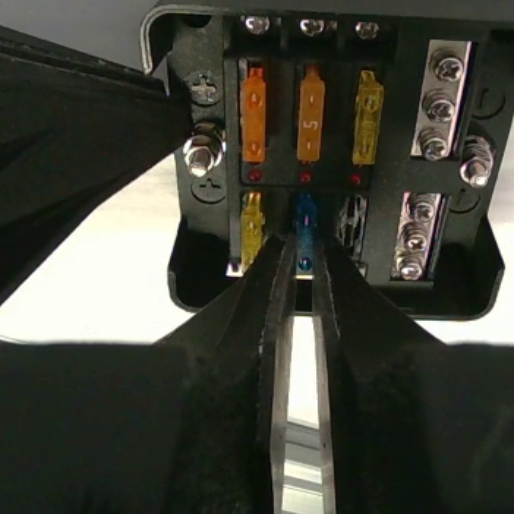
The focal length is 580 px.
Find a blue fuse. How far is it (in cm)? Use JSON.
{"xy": [305, 224], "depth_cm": 15.0}
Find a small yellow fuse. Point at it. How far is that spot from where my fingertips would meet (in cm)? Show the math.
Where the fingertips would meet: at (292, 247), depth ≈ 14.9 cm
Small yellow fuse: at (371, 92), depth ≈ 12.8 cm
Ahead = object depth − fingertip depth = 12.8 − 14.9 = -2.1 cm
Right of the fingertips ≈ 1.8 cm
Down from the fingertips ≈ -3.7 cm
Distance = √(ahead² + right² + down²) = √((-2.1)² + 1.8² + (-3.7)²) = 4.6 cm
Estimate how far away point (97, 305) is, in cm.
20.7
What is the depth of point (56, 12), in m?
0.146
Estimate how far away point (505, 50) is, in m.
0.137
